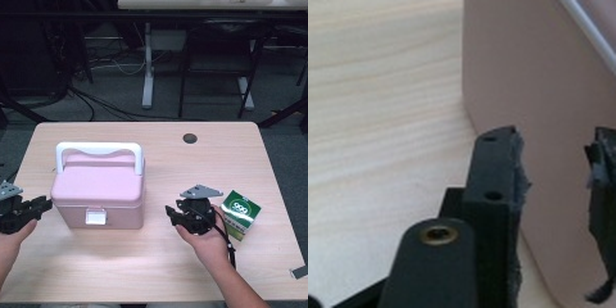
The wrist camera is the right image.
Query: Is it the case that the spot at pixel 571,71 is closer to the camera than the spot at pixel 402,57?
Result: yes
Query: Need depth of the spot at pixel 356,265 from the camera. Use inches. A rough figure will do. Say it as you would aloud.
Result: eight inches
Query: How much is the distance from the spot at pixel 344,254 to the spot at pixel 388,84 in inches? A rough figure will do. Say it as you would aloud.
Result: four inches
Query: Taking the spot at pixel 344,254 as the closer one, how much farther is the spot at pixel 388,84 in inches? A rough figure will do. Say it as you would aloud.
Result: two inches
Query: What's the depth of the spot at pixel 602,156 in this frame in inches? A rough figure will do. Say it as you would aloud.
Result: four inches
